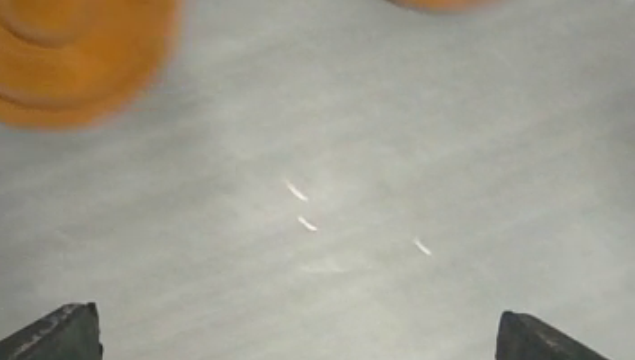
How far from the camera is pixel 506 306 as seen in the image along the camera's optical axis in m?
0.374

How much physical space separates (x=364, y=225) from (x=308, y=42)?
8.5cm

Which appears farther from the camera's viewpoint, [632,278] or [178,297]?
[632,278]

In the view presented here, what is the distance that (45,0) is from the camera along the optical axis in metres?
0.309

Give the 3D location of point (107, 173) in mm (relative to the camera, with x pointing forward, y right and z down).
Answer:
(330, -90, -2)

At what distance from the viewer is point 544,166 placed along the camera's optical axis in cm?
36.8

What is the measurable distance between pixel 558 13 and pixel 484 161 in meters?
0.074

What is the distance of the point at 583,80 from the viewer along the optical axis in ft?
1.201

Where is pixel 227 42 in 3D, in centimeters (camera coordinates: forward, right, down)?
(33.3, -3.8, -5.8)

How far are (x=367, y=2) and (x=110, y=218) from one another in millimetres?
145

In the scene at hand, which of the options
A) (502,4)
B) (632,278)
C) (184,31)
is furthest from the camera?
(632,278)

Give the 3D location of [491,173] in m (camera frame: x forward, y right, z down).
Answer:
(0.364, 0.081, -0.003)

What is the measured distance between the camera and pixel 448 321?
14.54 inches

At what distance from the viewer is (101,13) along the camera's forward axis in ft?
1.027

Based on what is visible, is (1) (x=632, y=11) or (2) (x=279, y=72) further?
(1) (x=632, y=11)

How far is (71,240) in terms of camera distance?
0.331 meters

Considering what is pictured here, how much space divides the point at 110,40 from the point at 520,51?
18.1 cm

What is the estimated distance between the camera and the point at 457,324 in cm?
37.0

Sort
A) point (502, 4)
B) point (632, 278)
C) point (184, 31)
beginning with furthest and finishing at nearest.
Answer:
point (632, 278), point (502, 4), point (184, 31)

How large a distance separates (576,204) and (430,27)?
111 mm

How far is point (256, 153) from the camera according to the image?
0.341 metres

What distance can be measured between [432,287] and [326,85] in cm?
10.7
